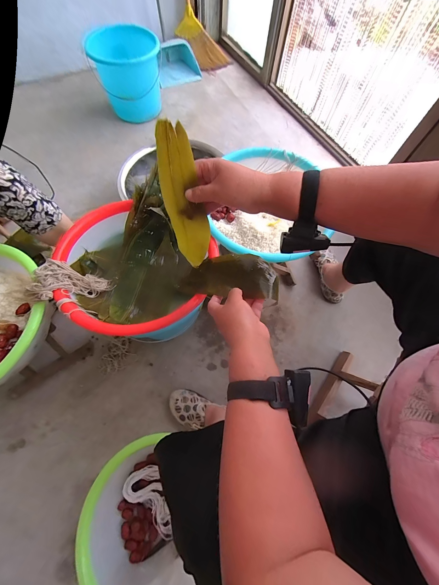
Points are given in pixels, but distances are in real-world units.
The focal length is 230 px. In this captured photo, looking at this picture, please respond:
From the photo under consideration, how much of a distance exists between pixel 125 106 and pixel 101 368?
4.245 ft

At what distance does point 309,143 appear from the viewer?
1.167 m

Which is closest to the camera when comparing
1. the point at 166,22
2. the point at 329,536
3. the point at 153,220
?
the point at 329,536

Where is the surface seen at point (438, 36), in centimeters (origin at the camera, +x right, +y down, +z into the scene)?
(79.0, -92.1, 83.7)

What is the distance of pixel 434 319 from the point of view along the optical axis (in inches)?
16.97

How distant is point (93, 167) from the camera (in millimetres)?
1167

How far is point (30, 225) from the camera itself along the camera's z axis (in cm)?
60.1

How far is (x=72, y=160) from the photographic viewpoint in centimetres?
116.9

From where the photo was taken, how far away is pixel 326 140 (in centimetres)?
115.6

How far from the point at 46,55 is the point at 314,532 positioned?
2.483m

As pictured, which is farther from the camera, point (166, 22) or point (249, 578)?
point (166, 22)

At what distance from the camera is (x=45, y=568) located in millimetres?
620

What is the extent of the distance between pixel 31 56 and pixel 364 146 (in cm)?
208.8

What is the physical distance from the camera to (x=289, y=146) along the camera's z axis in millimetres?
1194

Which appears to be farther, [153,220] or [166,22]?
[166,22]

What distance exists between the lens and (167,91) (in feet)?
4.480

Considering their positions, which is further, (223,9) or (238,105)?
(223,9)

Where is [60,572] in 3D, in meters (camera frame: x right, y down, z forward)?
(-0.418, 0.739, 0.612)

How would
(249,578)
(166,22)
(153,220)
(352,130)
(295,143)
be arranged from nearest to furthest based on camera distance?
1. (249,578)
2. (153,220)
3. (352,130)
4. (295,143)
5. (166,22)

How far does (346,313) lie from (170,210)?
0.731 meters

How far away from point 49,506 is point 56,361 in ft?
1.323

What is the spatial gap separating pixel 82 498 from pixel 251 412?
74.7cm

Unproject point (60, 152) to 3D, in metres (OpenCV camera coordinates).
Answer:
(-0.796, -0.704, 1.167)
